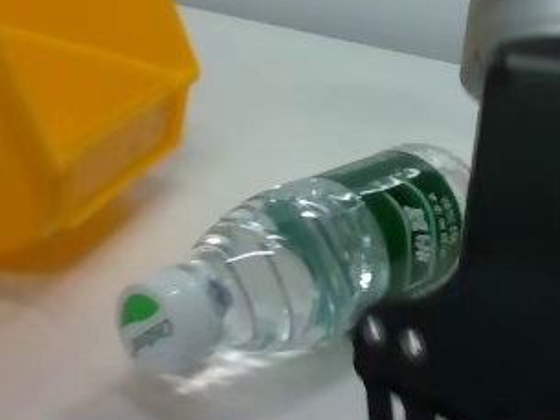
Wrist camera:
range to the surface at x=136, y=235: 48.9 centimetres
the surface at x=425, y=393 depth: 26.0 centimetres
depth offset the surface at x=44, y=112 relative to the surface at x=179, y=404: 14.5 centimetres
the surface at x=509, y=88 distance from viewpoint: 28.4 centimetres
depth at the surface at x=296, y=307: 39.0 centimetres
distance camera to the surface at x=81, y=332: 41.3 centimetres
